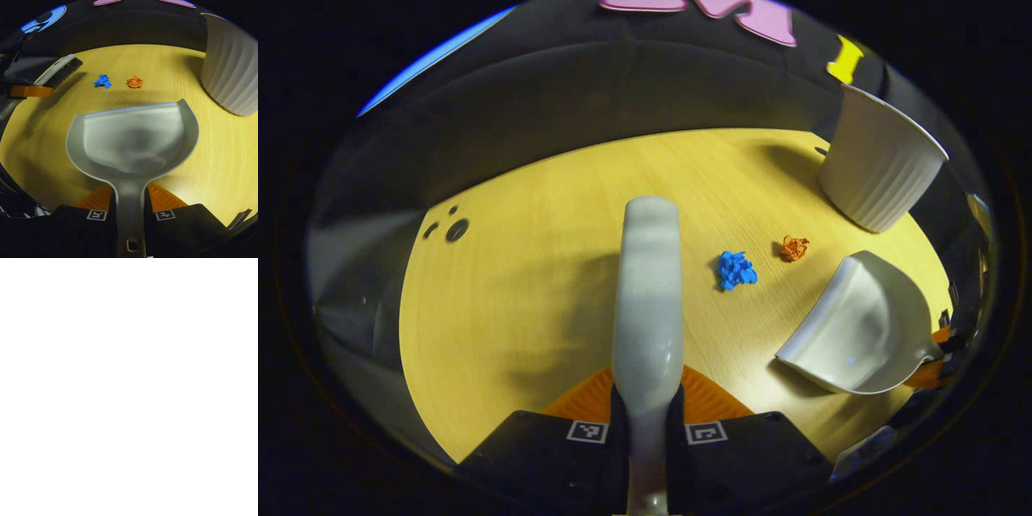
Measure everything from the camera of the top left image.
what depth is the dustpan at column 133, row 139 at 6.5 inches
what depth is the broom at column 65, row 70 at 8.4 inches
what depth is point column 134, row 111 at 7.0 inches
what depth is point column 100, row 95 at 10.5 inches
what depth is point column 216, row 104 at 8.2 inches
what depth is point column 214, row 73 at 6.4 inches
